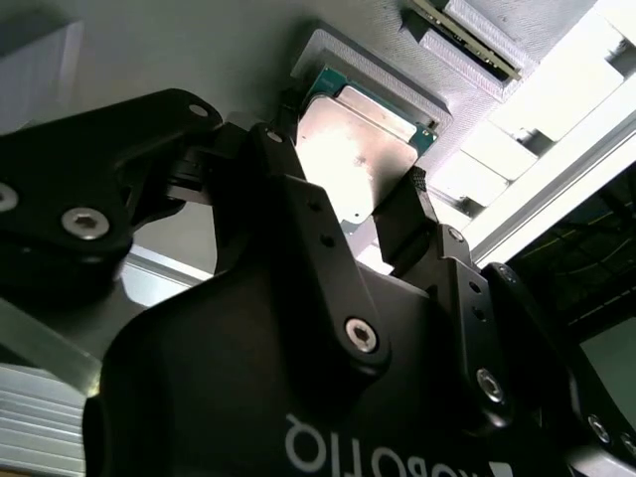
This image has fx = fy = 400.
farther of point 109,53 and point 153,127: point 109,53
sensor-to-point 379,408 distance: 2.7 in
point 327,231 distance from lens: 3.5 in
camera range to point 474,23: 4.2 in
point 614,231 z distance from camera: 47.2 in
